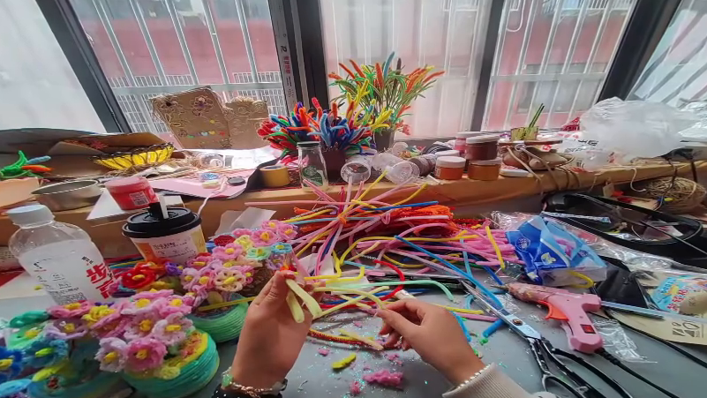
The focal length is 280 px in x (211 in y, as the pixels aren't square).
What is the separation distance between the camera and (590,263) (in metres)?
0.382

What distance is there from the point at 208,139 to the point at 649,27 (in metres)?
1.725

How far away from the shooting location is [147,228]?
0.340 m

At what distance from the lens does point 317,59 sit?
1.006 metres

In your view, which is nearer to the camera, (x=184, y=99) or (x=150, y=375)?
(x=150, y=375)

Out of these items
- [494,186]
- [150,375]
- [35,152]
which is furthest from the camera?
[35,152]

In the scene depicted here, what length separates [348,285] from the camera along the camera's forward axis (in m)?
0.405

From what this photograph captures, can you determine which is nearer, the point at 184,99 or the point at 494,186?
the point at 494,186

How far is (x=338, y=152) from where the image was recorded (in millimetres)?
662

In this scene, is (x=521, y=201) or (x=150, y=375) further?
(x=521, y=201)

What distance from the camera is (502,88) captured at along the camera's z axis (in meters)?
1.306

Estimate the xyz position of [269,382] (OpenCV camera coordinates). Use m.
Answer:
(-0.068, 0.195, 0.205)

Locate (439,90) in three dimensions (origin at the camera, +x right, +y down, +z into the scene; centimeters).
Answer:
(35.0, -58.3, 120.8)

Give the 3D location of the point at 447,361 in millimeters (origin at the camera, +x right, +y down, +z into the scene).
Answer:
(80, 185, 222)

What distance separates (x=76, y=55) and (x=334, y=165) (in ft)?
3.240

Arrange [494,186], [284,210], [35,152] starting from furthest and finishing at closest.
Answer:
[35,152] > [494,186] > [284,210]

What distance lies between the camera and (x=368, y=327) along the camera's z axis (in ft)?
1.130

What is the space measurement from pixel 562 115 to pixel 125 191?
173.4cm

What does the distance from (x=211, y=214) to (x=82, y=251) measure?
0.239 metres

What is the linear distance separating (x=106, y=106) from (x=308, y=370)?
127.1 centimetres

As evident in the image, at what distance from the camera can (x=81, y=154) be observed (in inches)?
34.60

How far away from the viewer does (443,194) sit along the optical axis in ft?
1.955

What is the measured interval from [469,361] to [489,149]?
20.68 inches
